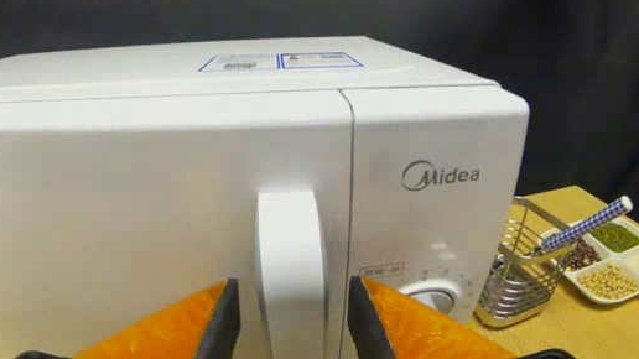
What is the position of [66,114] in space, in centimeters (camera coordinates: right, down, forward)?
(-8.5, -2.1, 11.2)

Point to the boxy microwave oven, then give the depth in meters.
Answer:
(161,214), 0.129 meters

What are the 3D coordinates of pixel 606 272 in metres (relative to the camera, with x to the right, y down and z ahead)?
(0.286, 0.125, 0.316)

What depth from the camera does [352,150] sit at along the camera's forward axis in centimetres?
12.9

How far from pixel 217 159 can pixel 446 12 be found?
19.26 inches

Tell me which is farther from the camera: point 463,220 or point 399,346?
point 463,220

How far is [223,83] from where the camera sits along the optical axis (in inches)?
5.59

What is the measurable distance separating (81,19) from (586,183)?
0.905 metres

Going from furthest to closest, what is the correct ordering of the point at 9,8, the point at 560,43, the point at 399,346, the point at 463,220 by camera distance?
the point at 560,43
the point at 9,8
the point at 463,220
the point at 399,346

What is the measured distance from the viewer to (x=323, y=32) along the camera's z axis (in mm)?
476

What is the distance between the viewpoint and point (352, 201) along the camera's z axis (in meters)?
0.138

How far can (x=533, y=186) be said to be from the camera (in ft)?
2.052

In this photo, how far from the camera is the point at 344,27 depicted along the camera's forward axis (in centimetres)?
47.8

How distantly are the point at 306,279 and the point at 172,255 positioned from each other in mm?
55

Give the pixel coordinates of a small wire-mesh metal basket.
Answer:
(517, 276)

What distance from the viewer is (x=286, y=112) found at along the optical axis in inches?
4.73

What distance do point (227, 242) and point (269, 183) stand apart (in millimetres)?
30

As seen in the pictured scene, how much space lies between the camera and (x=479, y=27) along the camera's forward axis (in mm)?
500

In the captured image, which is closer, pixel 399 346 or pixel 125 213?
pixel 399 346
